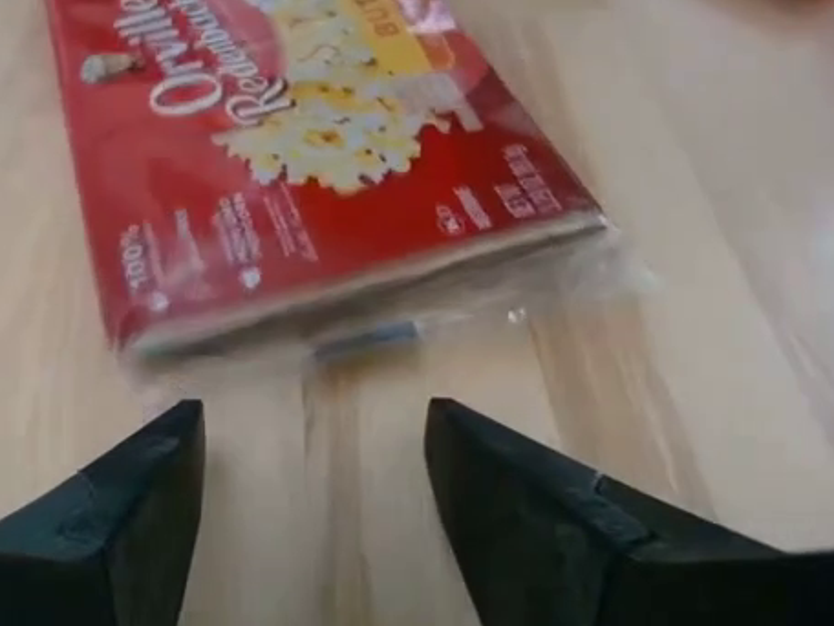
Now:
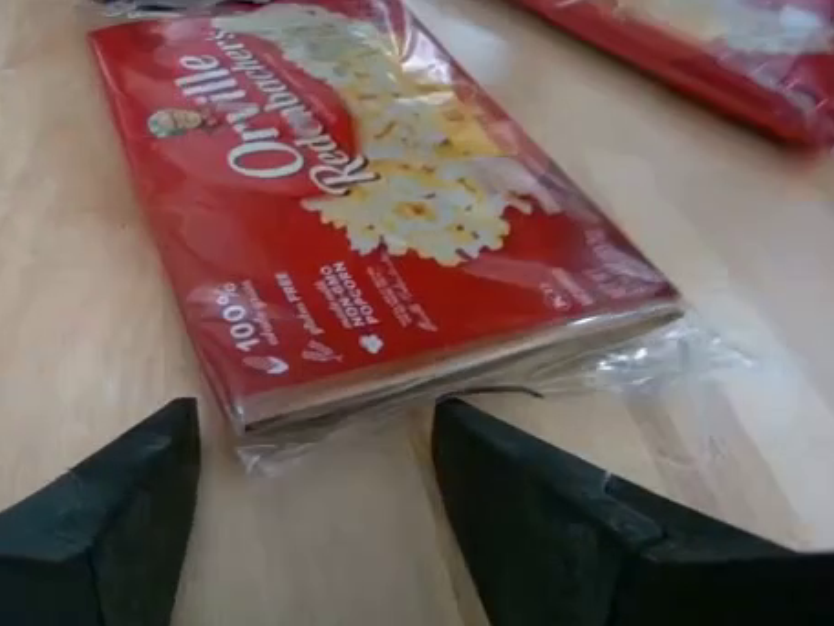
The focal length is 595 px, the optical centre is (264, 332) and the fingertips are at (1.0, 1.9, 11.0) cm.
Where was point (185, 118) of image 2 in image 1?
[117, 61]
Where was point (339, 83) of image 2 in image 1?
[273, 8]
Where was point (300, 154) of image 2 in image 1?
[220, 86]
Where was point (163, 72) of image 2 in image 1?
[104, 15]
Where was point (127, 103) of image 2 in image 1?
[68, 48]
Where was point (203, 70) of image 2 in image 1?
[142, 11]
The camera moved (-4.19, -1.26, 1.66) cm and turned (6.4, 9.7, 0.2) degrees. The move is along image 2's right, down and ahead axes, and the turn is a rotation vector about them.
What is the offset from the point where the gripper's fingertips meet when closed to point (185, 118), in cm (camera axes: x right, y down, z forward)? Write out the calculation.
In image 1: (117, 61)
Lens distortion: small
With the camera's turn undone = (117, 61) rotated by (-6.4, -9.7, -0.2) degrees = (13, 126)
Parallax in x = 13 - 185 = -172 px
Pixels from centre = 13 - 264 = -251 px
Depth = (focal length · move right - pixels from centre · move ahead) / parallax = (595 · (-4.19) - (-251) · 1.66) / (-172) = (-2493.05 - (-416.66)) / (-172) = -2076.39 / (-172) = 12.1 cm
Right of the camera = (x - centre x) · depth / focal length = (185 - 264) · 12.1 / 595 = -1.6 cm
Down from the camera = (y - centre y) · depth / focal length = (118 - 332) · 12.1 / 595 = -4.4 cm
Offset = (right, down, depth) - fingertips = (-1.6, -4.4, 12.1) - (1.0, 1.9, 11.0) = (-2.6, -6.3, 1.1) cm
Between the fingers? no
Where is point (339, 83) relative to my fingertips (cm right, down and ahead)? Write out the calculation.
In image 1: (273, 8)
Lens distortion: small
With the camera's turn undone = (273, 8) rotated by (-6.4, -9.7, -0.2) degrees = (173, 87)
Parallax in x = 173 - 339 = -166 px
Pixels from centre = 173 - 264 = -91 px
Depth = (focal length · move right - pixels from centre · move ahead) / parallax = (595 · (-4.19) - (-91) · 1.66) / (-166) = (-2493.05 - (-151.06)) / (-166) = -2341.99 / (-166) = 14.1 cm
Right of the camera = (x - centre x) · depth / focal length = (339 - 264) · 14.1 / 595 = 1.8 cm
Down from the camera = (y - centre y) · depth / focal length = (83 - 332) · 14.1 / 595 = -5.9 cm
Offset = (right, down, depth) - fingertips = (1.8, -5.9, 14.1) - (1.0, 1.9, 11.0) = (0.8, -7.8, 3.1) cm
Between the fingers? no
